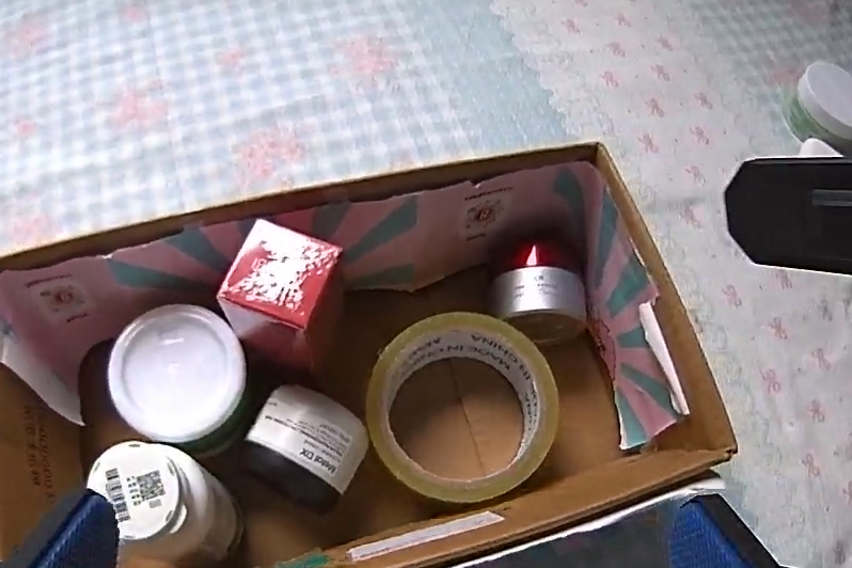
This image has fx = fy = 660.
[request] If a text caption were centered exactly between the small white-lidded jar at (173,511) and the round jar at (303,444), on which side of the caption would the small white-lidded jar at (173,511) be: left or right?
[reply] Left.
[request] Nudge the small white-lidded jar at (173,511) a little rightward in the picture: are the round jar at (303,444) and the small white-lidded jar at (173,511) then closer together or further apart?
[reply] Closer together.
